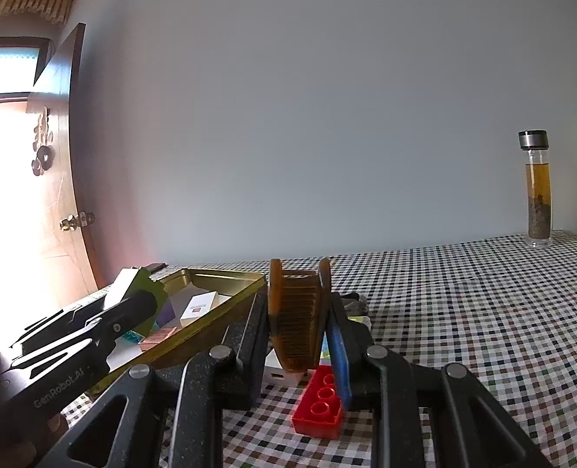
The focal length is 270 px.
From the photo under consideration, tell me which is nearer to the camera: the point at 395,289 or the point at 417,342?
the point at 417,342

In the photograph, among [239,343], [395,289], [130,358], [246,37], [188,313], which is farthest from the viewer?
[246,37]

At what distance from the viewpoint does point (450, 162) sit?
0.449 m

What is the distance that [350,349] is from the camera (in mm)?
78

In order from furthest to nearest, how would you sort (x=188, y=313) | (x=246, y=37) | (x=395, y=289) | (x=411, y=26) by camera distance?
1. (x=246, y=37)
2. (x=411, y=26)
3. (x=395, y=289)
4. (x=188, y=313)

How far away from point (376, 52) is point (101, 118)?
1006mm

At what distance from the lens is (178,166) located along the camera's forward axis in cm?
69.6

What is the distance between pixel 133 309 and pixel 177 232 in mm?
657

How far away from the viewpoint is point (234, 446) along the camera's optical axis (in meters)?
0.146

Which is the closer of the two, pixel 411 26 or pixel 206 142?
pixel 411 26

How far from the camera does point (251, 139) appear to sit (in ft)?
1.954

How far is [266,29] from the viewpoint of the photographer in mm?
512

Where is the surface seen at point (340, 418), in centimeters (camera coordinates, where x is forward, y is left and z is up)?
(14.2, -3.3, -12.1)

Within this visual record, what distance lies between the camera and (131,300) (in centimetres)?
14.4

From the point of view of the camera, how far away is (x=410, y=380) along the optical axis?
0.200ft

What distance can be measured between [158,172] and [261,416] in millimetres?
746

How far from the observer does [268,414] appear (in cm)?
17.7

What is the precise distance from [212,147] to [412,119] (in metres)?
0.480

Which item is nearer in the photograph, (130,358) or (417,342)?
(417,342)

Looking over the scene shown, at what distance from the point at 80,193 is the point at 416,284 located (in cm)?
111.3

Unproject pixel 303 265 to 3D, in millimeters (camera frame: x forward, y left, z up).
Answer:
(547, -30, -65)

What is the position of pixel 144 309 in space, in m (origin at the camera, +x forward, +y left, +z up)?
(0.149, 0.092, -0.048)

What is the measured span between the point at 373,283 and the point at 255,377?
1.136 ft
